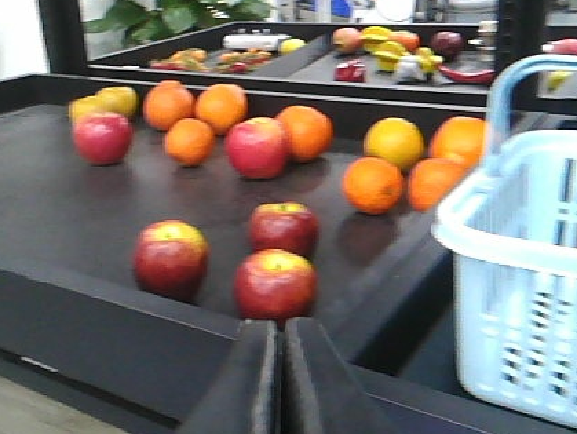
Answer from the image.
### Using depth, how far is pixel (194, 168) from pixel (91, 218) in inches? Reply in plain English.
Pixel (91, 218) lies at a distance from pixel (194, 168) of about 8.7 inches.

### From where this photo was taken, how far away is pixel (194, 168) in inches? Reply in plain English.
Measured from the camera, pixel (194, 168) is 43.1 inches away.

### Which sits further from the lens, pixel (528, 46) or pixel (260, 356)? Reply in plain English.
Of pixel (260, 356) and pixel (528, 46), the more remote from the camera is pixel (528, 46).

